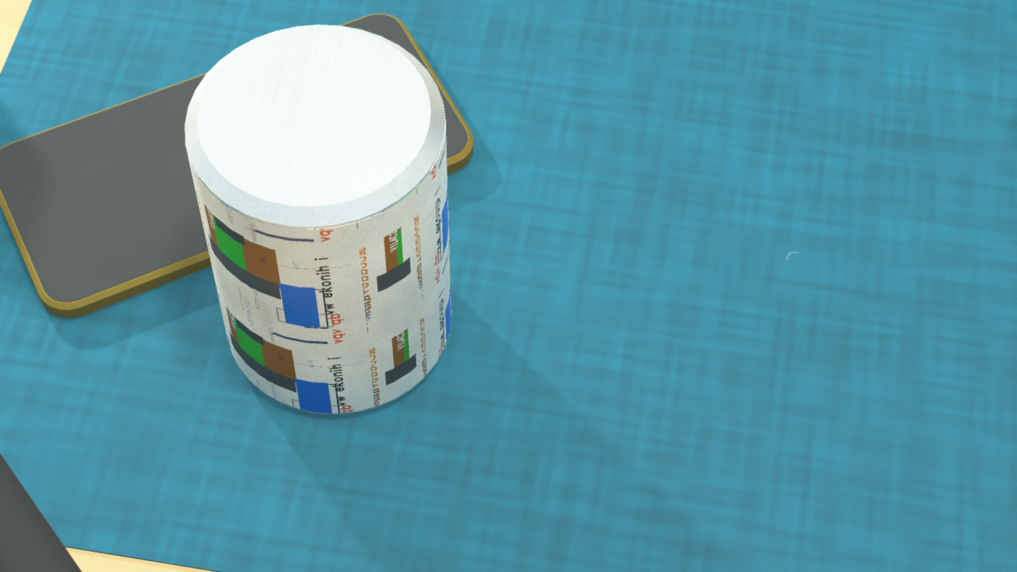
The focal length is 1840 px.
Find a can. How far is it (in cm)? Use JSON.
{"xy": [325, 214], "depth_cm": 50.3}
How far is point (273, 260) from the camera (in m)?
0.519
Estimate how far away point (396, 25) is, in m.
0.675
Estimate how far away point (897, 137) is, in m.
0.658
